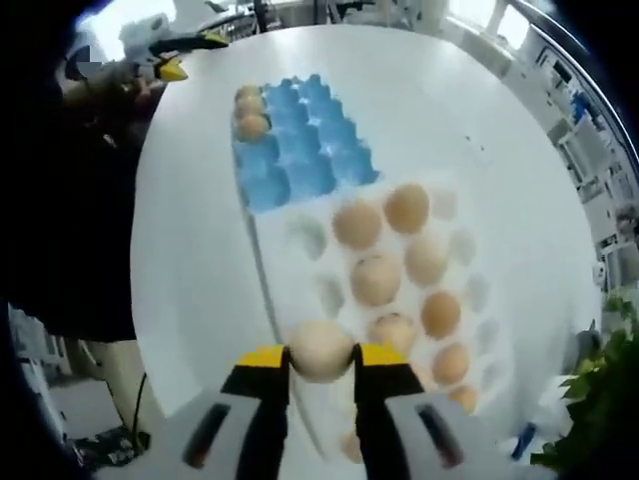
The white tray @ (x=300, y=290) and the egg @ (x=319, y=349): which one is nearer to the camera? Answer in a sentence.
Of the white tray @ (x=300, y=290) and the egg @ (x=319, y=349), the camera is closer to the egg.
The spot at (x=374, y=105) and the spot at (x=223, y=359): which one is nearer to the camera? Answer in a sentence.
Of the spot at (x=374, y=105) and the spot at (x=223, y=359), the camera is closer to the spot at (x=223, y=359).
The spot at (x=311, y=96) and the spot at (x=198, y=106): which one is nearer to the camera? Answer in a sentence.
Of the spot at (x=311, y=96) and the spot at (x=198, y=106), the camera is closer to the spot at (x=311, y=96).
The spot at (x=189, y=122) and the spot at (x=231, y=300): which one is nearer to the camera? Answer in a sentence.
Of the spot at (x=189, y=122) and the spot at (x=231, y=300), the camera is closer to the spot at (x=231, y=300).
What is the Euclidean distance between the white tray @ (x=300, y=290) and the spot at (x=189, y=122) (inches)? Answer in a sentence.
The actual distance between the white tray @ (x=300, y=290) and the spot at (x=189, y=122) is close to 14.5 inches.
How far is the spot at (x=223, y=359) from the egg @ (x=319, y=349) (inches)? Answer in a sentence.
Going straight from the spot at (x=223, y=359) to the egg @ (x=319, y=349) covers 6.0 inches.
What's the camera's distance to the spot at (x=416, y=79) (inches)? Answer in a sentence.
The z-distance from the camera to the spot at (x=416, y=79) is 12.4 inches.
